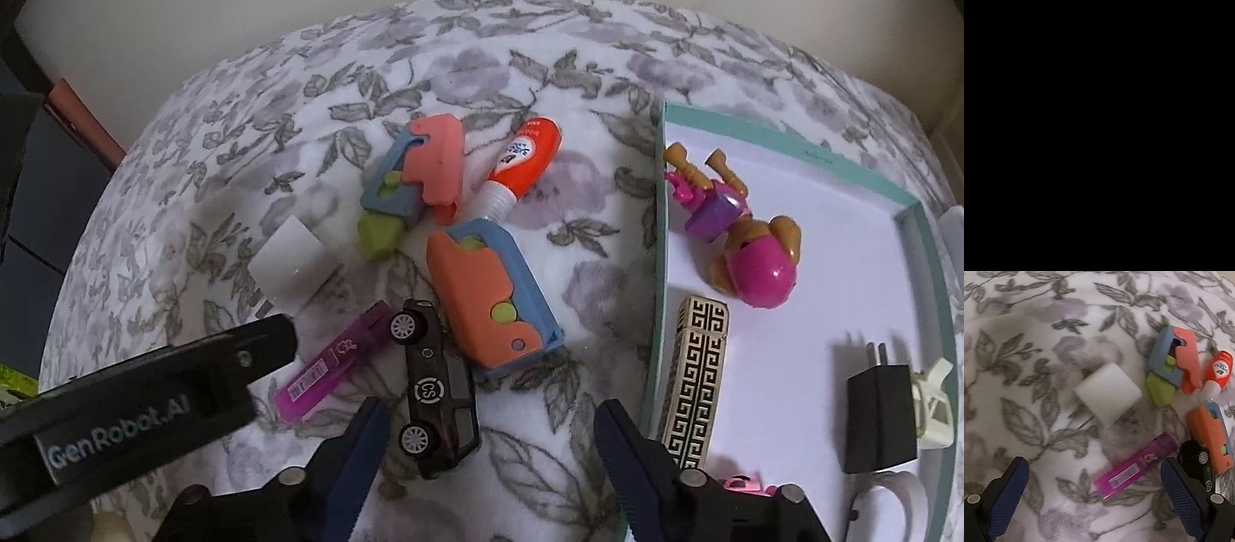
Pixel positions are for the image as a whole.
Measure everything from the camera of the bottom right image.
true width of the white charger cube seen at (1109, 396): 1.7 inches
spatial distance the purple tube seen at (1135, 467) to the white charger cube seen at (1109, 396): 2.5 inches
